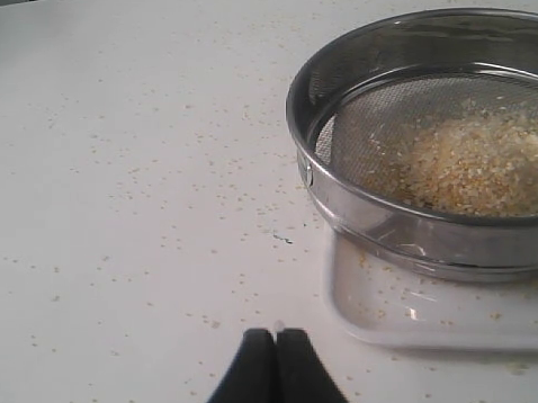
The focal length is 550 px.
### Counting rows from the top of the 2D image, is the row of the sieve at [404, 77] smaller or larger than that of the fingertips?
Smaller

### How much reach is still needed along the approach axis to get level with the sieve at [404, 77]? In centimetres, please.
30.3

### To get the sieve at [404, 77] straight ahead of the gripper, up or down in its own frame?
up

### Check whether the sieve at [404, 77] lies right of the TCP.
Yes

